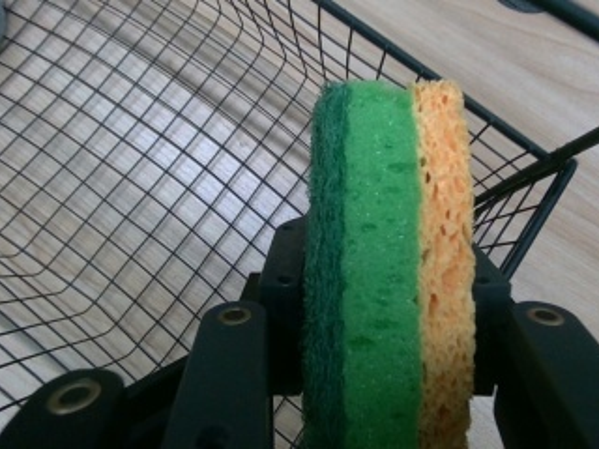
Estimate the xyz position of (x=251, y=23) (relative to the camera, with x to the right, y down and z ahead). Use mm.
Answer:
(-23, -100, 204)

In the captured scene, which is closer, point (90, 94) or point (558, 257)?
point (558, 257)

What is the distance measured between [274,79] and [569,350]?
0.173 metres

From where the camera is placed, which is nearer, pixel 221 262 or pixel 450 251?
pixel 450 251

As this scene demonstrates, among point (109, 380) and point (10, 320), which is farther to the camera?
point (10, 320)

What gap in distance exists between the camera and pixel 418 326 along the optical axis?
0.061 m

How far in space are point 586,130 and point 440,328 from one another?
18.5 cm

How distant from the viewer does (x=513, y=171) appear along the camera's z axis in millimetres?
186

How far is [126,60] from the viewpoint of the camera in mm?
203

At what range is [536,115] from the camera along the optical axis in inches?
7.51

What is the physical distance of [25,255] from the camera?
18.6 cm

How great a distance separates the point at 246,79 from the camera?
198 mm

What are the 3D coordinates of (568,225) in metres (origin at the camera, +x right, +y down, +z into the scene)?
(0.126, 0.000, 0.180)

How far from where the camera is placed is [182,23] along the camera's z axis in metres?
0.204

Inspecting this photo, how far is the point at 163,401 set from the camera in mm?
69

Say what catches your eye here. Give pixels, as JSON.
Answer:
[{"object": "black wire basket", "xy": [77, 188]}]

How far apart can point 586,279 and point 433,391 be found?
159 mm

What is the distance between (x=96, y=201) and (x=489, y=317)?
17.4 cm
